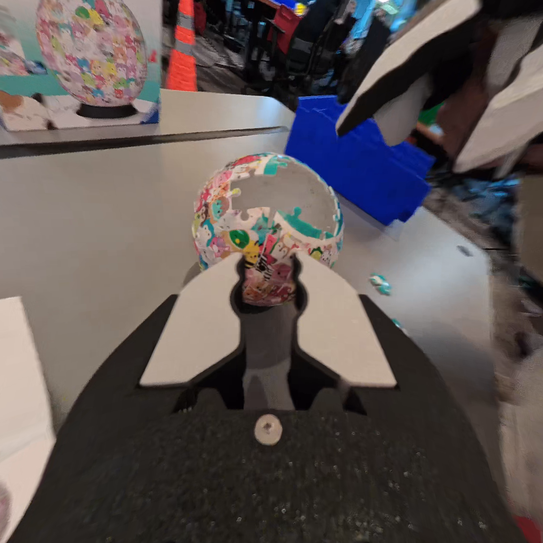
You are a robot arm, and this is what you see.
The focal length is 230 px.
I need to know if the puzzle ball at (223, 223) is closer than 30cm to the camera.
yes
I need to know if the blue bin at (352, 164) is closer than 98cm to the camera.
yes
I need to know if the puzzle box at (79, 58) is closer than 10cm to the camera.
no
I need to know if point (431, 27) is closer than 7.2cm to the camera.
no
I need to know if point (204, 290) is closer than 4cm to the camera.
no
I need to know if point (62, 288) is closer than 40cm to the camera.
yes
